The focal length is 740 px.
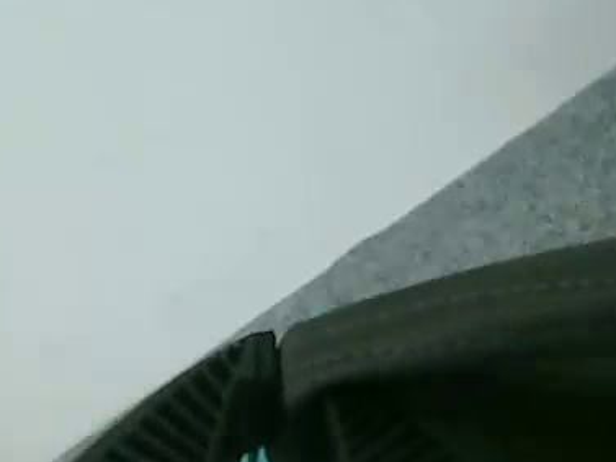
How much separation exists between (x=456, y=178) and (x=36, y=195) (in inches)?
11.50

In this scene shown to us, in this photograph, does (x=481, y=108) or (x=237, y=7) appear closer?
(x=237, y=7)

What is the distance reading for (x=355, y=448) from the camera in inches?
4.04

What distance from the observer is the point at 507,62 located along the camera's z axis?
483 millimetres

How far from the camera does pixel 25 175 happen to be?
0.460 meters

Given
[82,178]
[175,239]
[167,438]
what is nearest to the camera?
[167,438]

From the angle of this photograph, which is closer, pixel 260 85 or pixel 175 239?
pixel 260 85

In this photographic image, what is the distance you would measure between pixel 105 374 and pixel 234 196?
0.658ft

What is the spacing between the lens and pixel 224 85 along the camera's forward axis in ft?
1.497

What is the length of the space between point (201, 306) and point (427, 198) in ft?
0.625

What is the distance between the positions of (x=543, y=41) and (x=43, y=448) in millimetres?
522

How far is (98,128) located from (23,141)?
4.4cm

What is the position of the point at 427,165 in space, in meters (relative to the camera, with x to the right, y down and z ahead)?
(0.086, -0.047, 0.530)

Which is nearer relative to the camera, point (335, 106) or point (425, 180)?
point (335, 106)

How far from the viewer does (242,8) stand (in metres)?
0.429

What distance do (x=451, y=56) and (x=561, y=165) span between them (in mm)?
106

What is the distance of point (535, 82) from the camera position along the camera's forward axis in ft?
1.627

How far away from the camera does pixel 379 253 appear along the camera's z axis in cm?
55.9

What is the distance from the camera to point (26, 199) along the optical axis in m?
0.470

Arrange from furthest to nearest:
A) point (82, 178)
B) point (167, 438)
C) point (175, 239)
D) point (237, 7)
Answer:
point (175, 239)
point (82, 178)
point (237, 7)
point (167, 438)

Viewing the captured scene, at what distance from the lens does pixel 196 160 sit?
48.3 cm

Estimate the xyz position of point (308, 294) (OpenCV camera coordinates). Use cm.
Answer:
(0.0, 5.1, 58.5)

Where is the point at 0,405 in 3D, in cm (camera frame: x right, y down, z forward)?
(-24.4, 13.9, 59.5)
